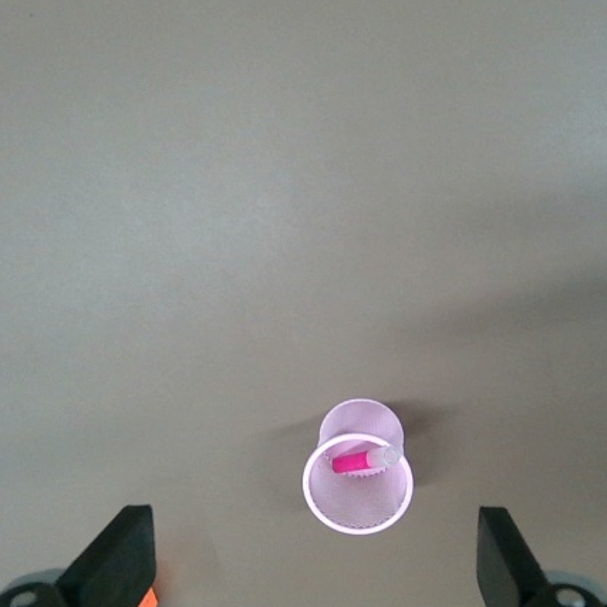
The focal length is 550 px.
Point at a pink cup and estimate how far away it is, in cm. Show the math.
Pixel: (358, 503)
Opposite edges: (358, 400), (358, 533)
Apparent size = 533 - 400 = 133 px
Real size ~ 12.5 cm
Distance = focal length * real size / apparent size = 550 * 12.5 / 133 = 51.7 cm
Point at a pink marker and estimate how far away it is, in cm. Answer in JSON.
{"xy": [374, 458], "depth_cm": 44.8}
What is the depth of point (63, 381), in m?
0.558
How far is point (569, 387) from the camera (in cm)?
52.8
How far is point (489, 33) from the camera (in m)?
0.472
